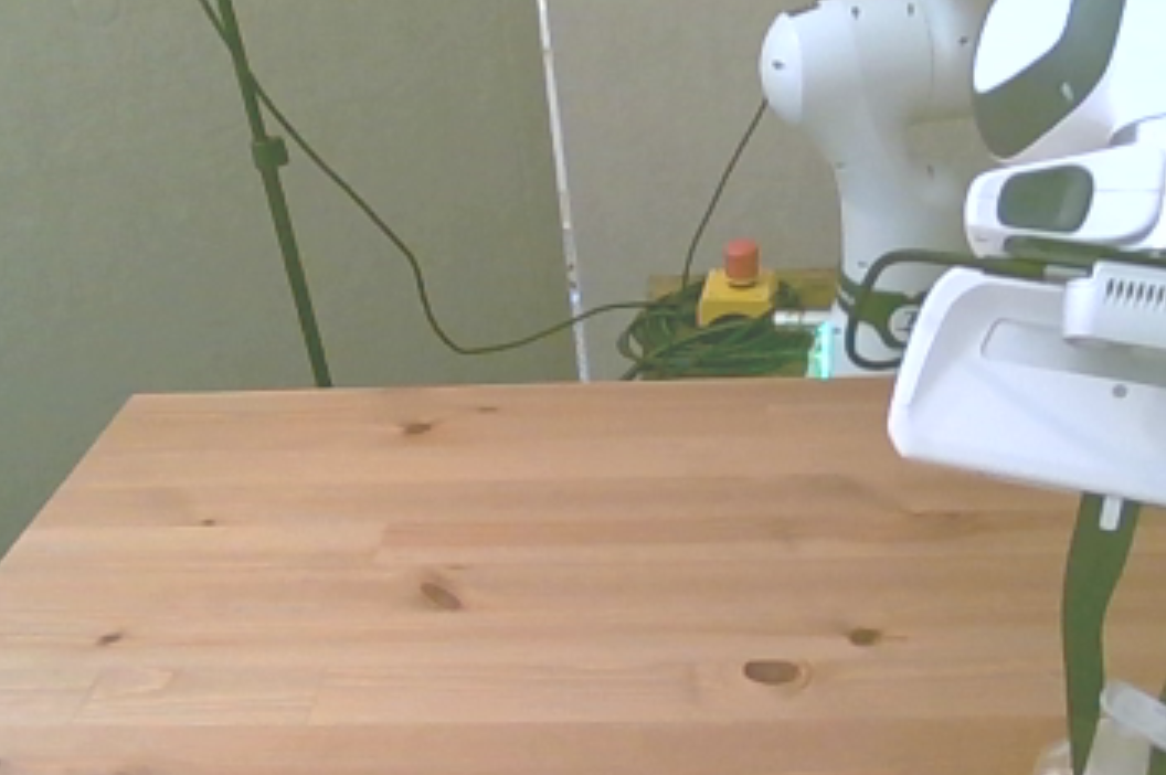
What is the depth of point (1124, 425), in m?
0.443
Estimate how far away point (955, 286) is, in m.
0.459
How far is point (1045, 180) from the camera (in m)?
0.445
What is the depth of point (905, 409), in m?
0.466
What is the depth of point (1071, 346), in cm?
45.3
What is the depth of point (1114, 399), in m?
0.445
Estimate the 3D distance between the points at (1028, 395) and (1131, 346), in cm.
3.8
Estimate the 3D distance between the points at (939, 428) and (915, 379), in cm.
2.0
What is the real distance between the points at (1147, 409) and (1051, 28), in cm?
15.0
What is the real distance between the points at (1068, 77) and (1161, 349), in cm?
11.0
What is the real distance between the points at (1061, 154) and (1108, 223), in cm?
9.1
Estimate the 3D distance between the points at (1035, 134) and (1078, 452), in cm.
13.9
